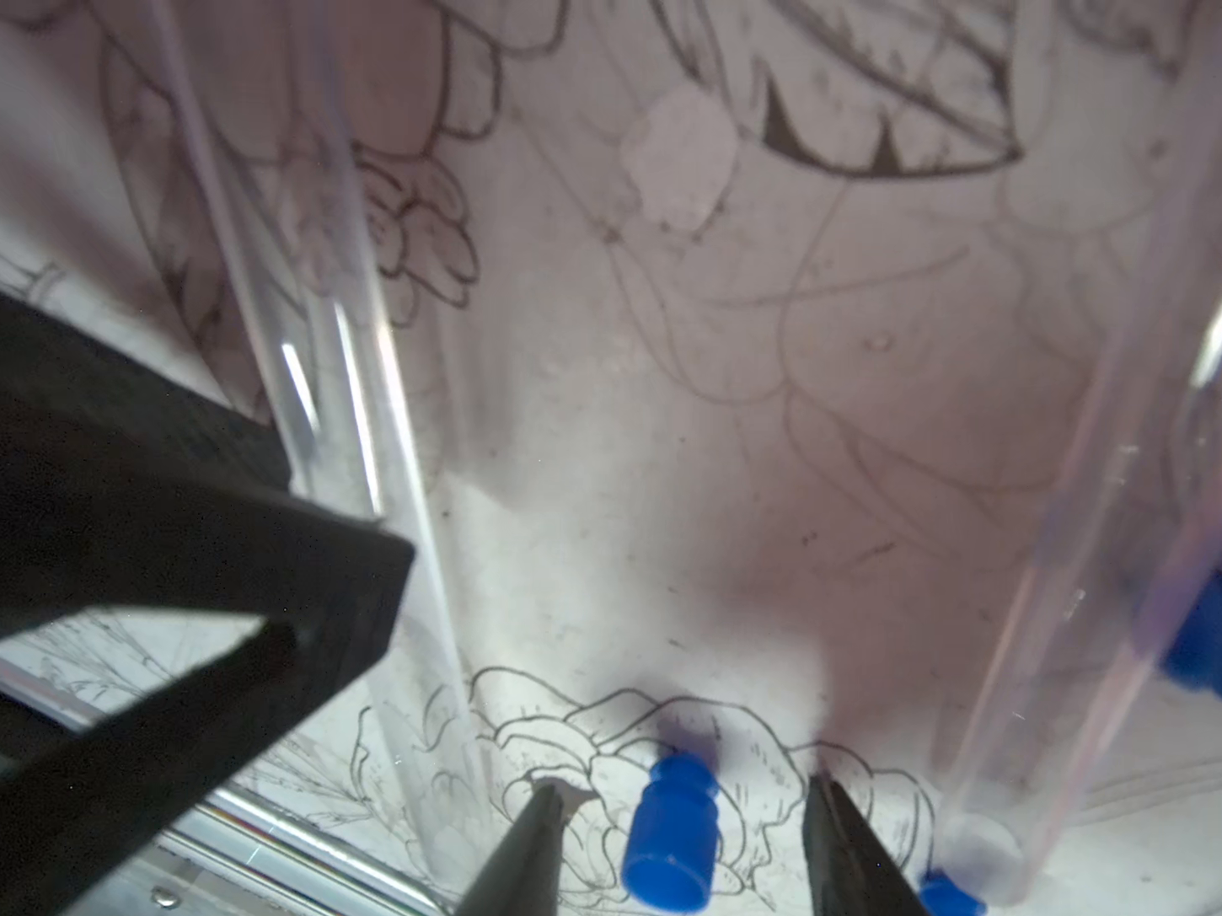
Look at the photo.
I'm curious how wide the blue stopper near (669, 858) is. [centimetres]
1.4 cm
